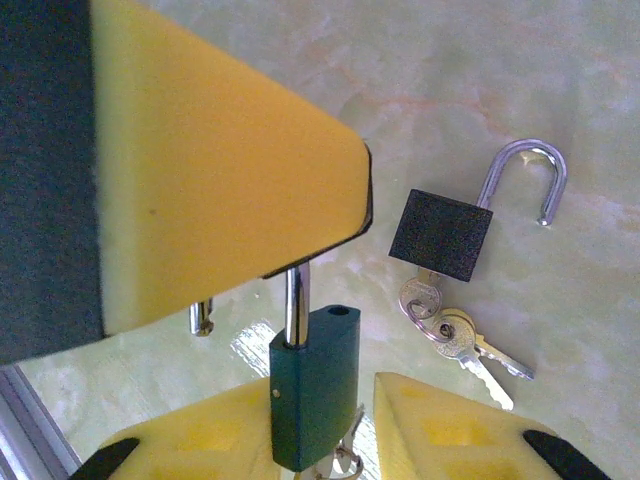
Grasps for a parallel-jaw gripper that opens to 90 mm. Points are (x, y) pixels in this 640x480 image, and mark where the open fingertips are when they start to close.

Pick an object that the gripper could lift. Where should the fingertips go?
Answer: [[378, 215], [512, 259]]

